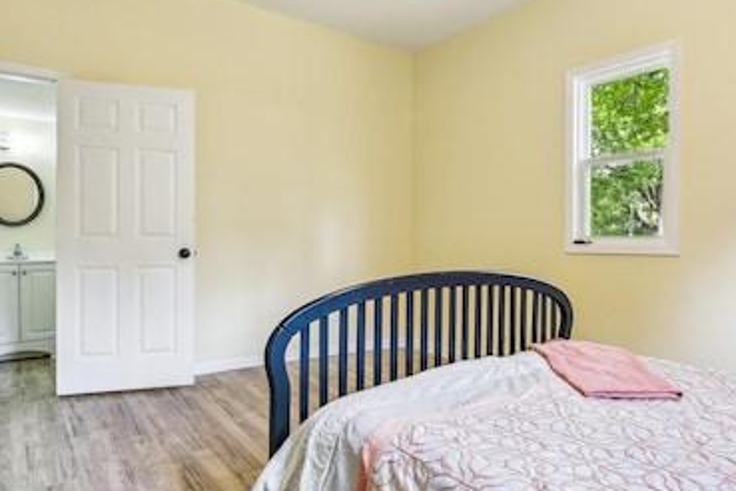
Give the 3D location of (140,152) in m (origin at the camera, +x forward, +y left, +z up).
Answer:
(3.40, 1.44, 0.60)

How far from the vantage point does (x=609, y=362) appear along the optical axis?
5.45ft

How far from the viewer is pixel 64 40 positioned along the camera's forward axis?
3321mm

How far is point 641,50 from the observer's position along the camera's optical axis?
9.10 ft

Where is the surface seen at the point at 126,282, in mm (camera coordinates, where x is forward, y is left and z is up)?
(3399, 1514, -233)

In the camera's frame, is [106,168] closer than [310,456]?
No

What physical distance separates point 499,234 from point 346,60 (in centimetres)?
197

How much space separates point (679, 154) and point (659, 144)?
0.18m

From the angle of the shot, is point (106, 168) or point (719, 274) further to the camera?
point (106, 168)

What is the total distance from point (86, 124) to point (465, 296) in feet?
8.52

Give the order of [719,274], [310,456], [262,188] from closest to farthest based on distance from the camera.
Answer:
[310,456], [719,274], [262,188]

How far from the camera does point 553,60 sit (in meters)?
3.31

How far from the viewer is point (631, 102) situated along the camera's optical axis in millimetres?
2939

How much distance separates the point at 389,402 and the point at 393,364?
1.48 ft

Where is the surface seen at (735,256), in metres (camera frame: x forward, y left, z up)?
(2.39, -1.83, -0.05)

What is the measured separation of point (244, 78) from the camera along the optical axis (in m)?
3.87

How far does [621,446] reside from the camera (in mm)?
1104

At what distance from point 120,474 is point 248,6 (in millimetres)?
3156

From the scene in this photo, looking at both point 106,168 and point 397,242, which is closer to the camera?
point 106,168

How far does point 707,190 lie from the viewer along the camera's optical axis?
2.51m

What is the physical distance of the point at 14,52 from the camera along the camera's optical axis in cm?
318

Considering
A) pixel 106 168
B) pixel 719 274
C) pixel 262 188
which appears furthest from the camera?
pixel 262 188

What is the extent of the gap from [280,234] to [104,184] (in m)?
1.24
